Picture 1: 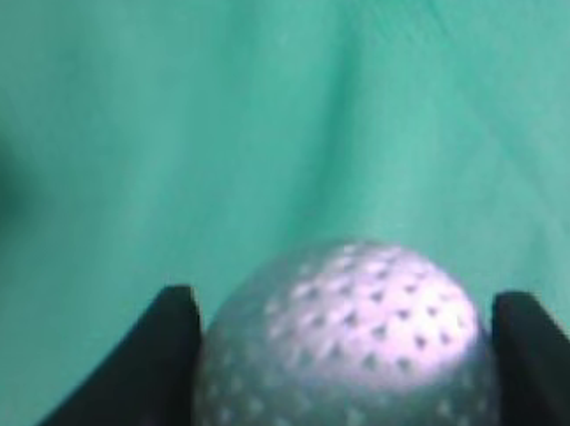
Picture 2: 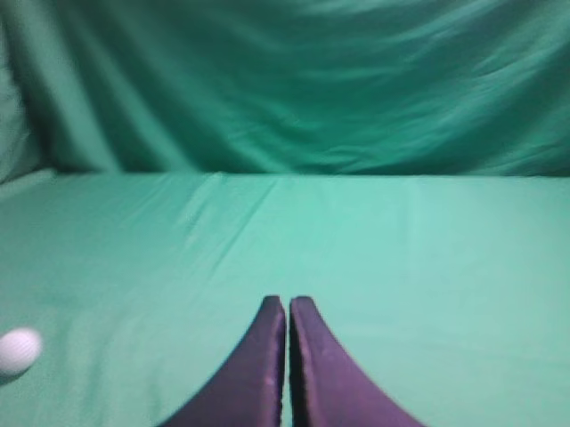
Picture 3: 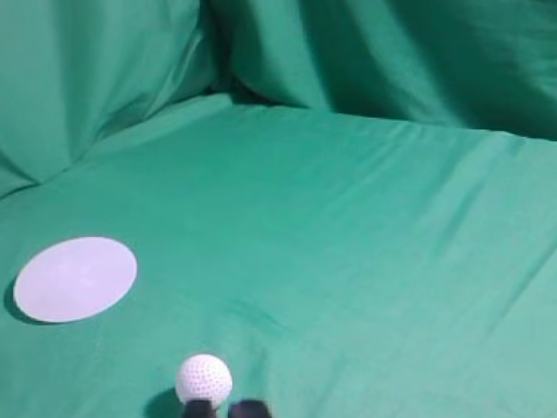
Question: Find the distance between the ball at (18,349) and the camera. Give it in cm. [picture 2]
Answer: Roughly 41.9 centimetres

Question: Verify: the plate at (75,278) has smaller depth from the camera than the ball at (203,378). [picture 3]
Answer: No

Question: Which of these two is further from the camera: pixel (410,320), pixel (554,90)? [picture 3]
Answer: Pixel (554,90)

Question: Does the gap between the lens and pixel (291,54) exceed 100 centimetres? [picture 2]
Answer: No

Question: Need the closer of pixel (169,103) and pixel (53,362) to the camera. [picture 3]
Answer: Pixel (53,362)

